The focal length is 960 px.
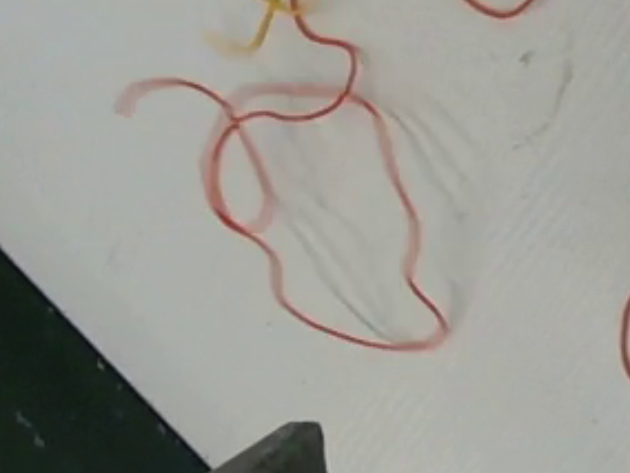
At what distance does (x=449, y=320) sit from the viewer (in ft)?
1.17

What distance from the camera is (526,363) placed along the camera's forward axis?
338 mm

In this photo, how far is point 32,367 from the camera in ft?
1.69

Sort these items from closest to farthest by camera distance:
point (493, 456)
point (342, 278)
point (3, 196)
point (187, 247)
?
point (493, 456), point (342, 278), point (187, 247), point (3, 196)

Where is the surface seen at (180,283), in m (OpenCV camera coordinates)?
(-0.056, 0.021, 0.440)

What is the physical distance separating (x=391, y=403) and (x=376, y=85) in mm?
123

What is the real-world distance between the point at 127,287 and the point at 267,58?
132 millimetres

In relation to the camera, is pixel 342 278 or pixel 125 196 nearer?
pixel 342 278

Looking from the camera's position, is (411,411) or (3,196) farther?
(3,196)

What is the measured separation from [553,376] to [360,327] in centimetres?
8.5

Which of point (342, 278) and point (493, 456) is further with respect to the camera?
point (342, 278)

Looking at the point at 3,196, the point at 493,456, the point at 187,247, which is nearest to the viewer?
the point at 493,456

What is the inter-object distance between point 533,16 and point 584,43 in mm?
21

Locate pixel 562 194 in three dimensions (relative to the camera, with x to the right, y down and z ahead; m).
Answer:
(0.084, -0.015, 0.321)

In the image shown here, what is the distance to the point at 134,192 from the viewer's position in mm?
449

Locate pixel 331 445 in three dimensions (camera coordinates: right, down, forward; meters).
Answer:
(0.007, 0.087, 0.401)

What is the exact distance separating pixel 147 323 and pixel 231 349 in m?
0.05

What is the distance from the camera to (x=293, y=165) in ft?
1.29

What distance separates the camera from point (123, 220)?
0.46 m

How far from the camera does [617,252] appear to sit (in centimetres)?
31.0

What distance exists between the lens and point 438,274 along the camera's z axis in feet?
1.17

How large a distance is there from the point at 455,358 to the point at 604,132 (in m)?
0.10

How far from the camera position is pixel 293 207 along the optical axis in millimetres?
396
